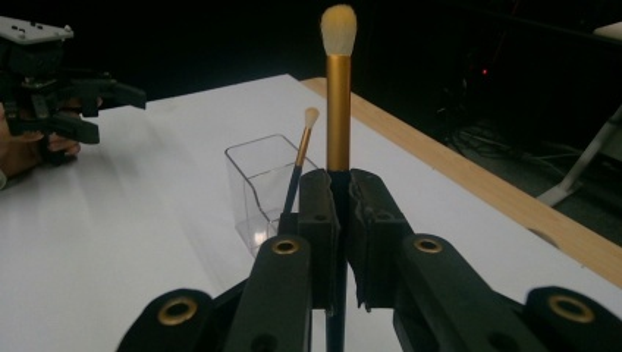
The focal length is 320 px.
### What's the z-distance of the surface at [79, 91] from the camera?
Approx. 37.2cm.

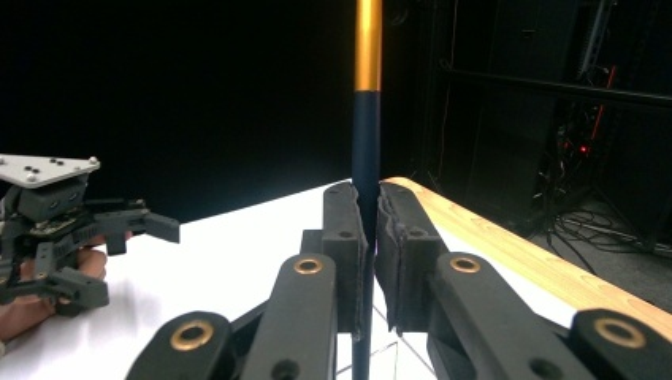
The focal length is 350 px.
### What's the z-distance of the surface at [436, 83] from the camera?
Approx. 137.1cm.

